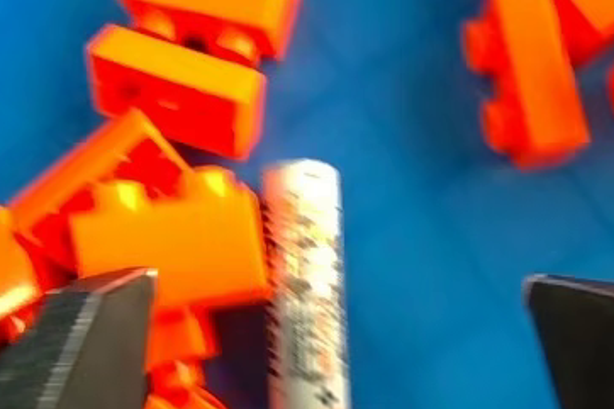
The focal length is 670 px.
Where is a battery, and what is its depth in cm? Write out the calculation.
Location: (311, 292)
Opposite edges: (273, 295), (343, 293)
Span in the image = sqrt((343 - 273)^2 + (295 - 293)^2) = 70 px
True span ≈ 1.3 cm
Depth = focal length * true span / span in the image = 670 * 1.3 / 70 = 12.4 cm
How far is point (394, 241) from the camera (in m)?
0.137
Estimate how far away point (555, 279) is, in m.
0.101
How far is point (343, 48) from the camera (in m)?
0.143
